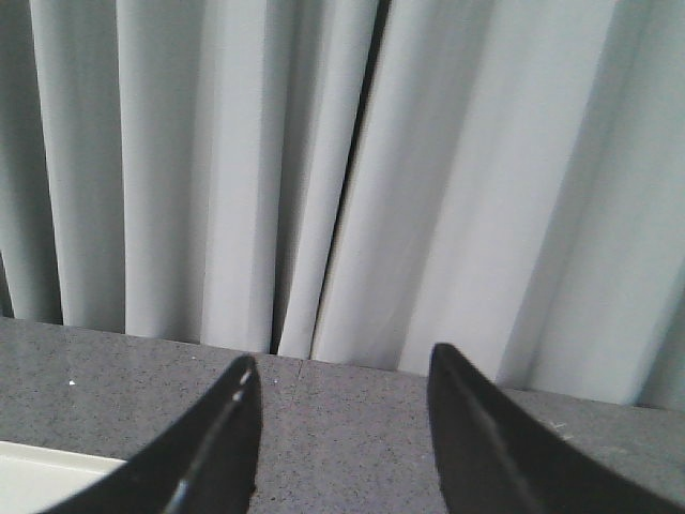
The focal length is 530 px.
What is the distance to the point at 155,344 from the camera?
0.666 meters

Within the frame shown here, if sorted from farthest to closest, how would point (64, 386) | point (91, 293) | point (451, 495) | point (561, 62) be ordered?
point (91, 293) → point (64, 386) → point (561, 62) → point (451, 495)

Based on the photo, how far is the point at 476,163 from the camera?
0.594 metres

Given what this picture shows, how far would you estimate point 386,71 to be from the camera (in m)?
0.536

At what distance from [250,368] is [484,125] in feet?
1.735

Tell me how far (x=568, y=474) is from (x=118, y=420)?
55.9 centimetres

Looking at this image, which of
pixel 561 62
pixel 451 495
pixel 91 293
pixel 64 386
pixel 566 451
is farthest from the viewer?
pixel 91 293

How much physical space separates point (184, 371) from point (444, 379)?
1.899 ft

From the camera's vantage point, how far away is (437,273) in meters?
0.659

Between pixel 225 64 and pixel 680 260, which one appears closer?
pixel 225 64

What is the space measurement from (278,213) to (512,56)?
30.4 cm

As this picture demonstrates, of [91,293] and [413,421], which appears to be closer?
[413,421]

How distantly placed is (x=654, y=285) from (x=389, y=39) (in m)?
0.414

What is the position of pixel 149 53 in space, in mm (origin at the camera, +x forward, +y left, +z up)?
(546, 195, 197)

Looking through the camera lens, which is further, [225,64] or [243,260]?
[243,260]

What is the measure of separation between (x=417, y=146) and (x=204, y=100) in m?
0.241

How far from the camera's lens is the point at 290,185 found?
24.13 inches

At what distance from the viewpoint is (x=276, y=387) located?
2.021 ft

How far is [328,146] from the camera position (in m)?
0.563

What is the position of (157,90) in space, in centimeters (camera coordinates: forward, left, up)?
(56.6, 19.4, 16.4)

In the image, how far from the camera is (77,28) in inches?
22.11

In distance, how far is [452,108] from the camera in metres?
0.578

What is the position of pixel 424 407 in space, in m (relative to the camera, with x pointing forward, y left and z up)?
(0.614, -0.099, -0.189)
